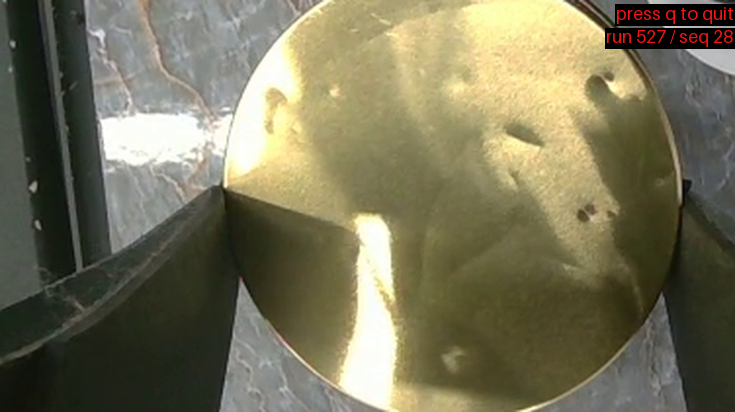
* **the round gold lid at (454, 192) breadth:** 0.081m.
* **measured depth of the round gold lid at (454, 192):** 0.132m.
